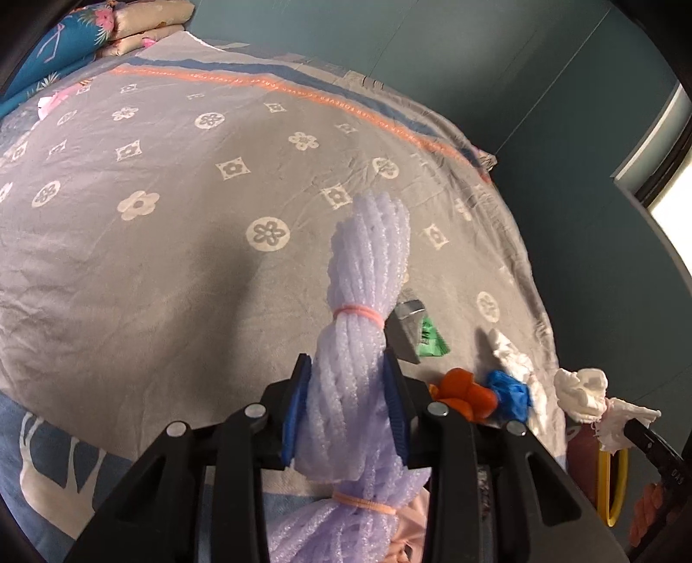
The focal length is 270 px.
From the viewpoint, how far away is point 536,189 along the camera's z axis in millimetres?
922

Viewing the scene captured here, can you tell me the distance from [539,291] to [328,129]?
2.964ft

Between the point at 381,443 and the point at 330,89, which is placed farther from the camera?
the point at 330,89

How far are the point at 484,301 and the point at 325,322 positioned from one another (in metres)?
0.236

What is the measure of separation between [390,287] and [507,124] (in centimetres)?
169.4

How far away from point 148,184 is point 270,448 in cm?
29.4

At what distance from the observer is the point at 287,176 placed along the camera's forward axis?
0.985ft

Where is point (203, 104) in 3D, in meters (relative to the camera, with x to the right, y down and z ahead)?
(-0.237, -0.314, 0.309)

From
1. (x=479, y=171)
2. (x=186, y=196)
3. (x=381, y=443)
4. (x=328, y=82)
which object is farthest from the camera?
(x=479, y=171)

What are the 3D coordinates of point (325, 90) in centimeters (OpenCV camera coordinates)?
(-4.9, -46.9, 47.8)

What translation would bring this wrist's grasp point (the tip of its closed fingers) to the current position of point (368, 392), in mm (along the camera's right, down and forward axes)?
(9, 3, -32)

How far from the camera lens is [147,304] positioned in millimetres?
164

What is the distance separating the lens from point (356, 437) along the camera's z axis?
0.088m

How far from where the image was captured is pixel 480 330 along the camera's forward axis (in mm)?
301

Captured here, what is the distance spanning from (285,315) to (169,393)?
11.1 centimetres

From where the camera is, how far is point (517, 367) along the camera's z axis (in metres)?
0.259

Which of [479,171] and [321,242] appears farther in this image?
[479,171]

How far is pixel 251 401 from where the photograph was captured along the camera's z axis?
0.163 m

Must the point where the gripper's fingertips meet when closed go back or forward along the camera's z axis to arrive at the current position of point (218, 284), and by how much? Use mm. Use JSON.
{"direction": "forward", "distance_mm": 70}

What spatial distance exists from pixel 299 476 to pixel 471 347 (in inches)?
9.05

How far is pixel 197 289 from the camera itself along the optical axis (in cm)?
19.0

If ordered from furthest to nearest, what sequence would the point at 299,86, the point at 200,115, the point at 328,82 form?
1. the point at 328,82
2. the point at 299,86
3. the point at 200,115

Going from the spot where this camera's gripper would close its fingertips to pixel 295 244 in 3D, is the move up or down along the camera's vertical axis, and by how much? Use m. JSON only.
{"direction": "up", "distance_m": 0.084}

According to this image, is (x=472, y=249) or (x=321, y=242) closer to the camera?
(x=321, y=242)

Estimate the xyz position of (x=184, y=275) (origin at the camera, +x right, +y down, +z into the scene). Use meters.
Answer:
(-0.133, -0.016, 0.191)

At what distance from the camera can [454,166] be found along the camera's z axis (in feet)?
1.636

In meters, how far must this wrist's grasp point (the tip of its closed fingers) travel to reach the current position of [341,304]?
0.031
